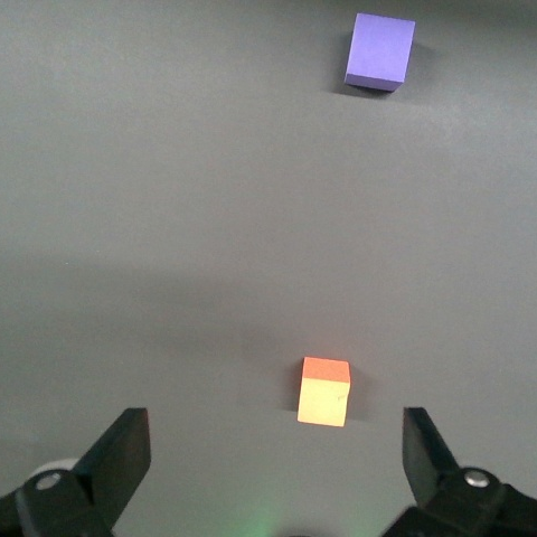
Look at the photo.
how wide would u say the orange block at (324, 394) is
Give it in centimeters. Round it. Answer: I'd estimate 6 cm.
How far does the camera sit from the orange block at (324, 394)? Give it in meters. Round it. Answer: Roughly 0.54 m.
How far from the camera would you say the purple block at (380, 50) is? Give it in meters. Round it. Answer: The camera is 0.45 m from the purple block at (380, 50).
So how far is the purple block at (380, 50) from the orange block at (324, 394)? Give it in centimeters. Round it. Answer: The distance is about 40 cm.
